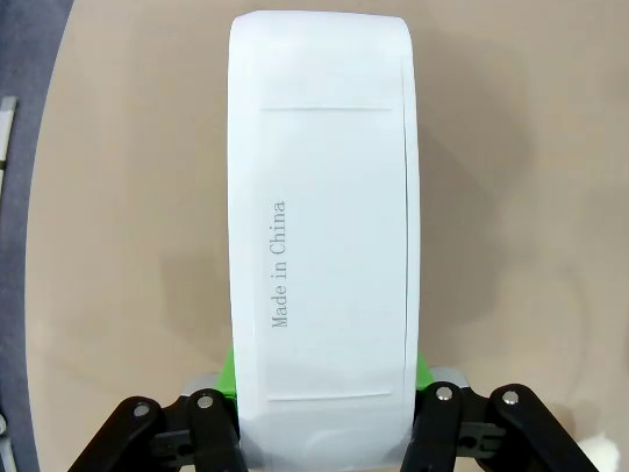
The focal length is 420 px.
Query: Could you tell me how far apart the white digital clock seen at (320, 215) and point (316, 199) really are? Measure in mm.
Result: 4 mm
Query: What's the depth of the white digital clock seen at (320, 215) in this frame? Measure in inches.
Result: Looks like 4.0 in.
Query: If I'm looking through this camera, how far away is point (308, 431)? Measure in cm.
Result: It's roughly 10.7 cm from the lens.
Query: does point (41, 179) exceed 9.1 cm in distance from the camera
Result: Yes
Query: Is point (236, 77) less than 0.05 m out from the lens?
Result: No
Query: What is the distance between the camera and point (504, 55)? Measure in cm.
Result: Close to 17.4 cm.
